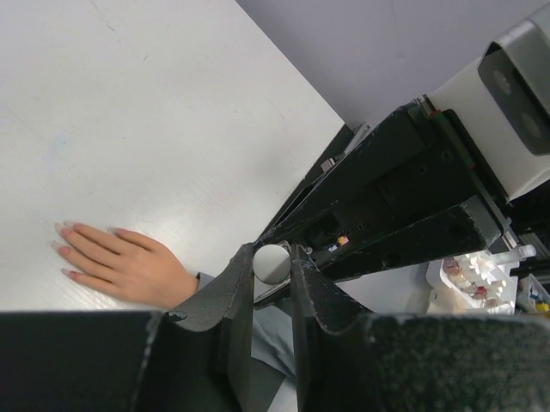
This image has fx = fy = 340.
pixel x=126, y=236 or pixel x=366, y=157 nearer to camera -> pixel x=366, y=157
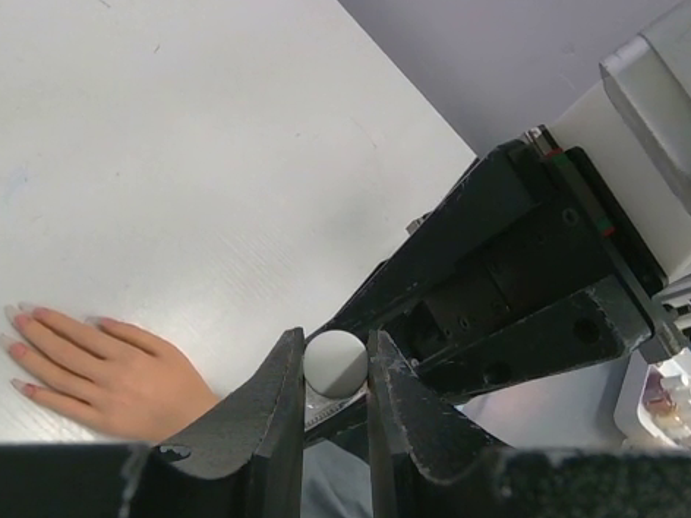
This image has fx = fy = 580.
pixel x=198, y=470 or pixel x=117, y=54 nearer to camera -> pixel x=198, y=470
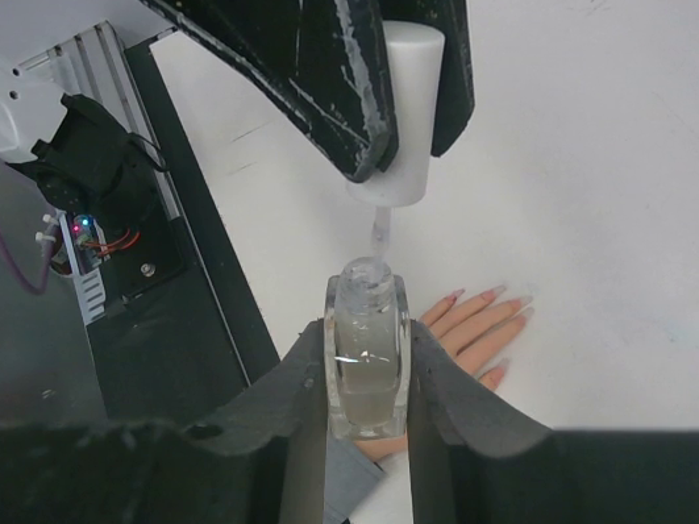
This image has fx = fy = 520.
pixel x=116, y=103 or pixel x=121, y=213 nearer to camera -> pixel x=121, y=213
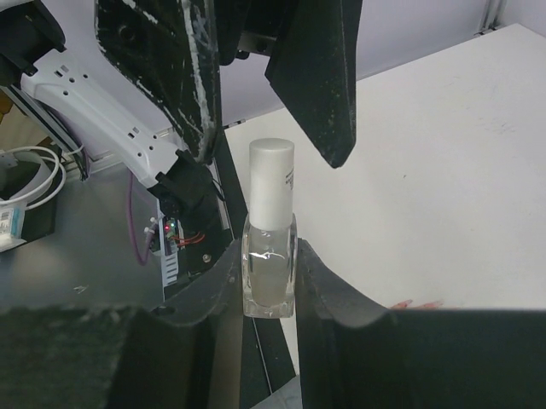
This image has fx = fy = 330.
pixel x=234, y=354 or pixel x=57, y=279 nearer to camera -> pixel x=234, y=354
